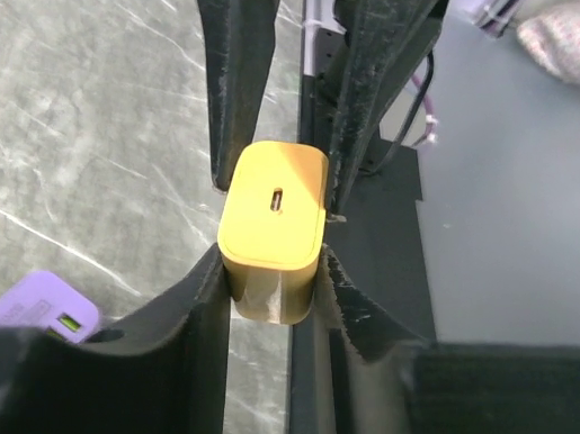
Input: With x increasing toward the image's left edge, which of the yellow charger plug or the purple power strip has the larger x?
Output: the purple power strip
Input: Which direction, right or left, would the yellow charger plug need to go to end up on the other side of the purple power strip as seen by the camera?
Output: left
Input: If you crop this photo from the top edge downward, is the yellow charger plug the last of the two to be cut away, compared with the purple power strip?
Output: no
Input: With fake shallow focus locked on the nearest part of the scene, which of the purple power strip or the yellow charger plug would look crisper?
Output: the yellow charger plug
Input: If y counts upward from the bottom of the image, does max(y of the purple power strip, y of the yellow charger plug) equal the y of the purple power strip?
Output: no
